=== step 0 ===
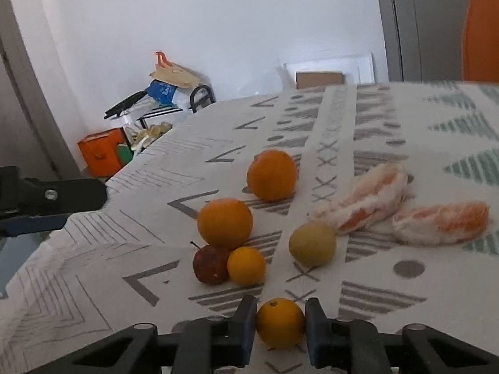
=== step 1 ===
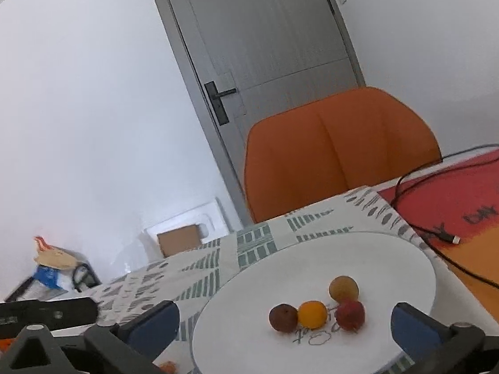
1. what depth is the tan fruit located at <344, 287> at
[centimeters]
Approx. 28.5 centimetres
